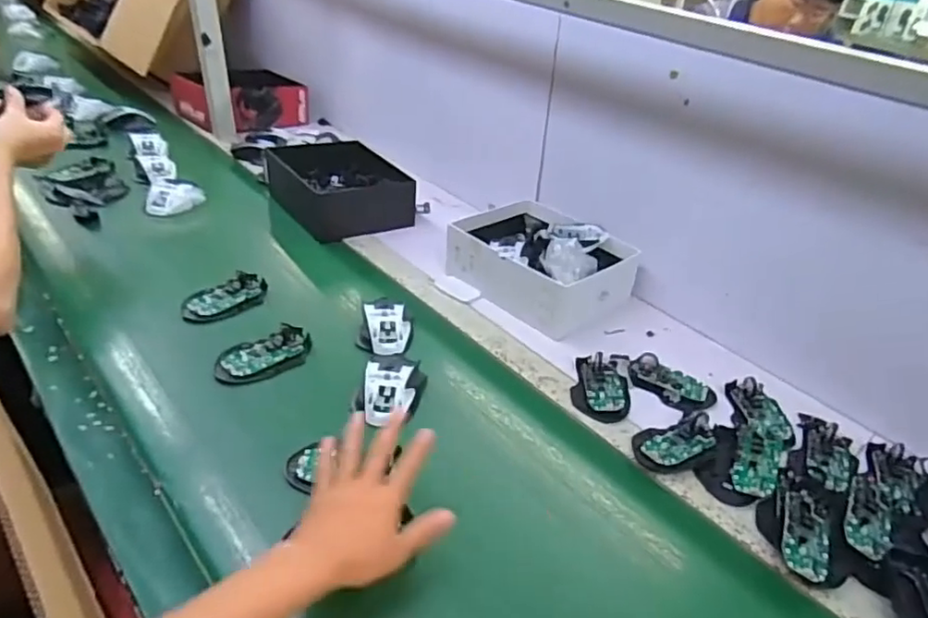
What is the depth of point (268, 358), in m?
0.736
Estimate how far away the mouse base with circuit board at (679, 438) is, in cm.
69.4
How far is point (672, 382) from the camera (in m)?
0.773
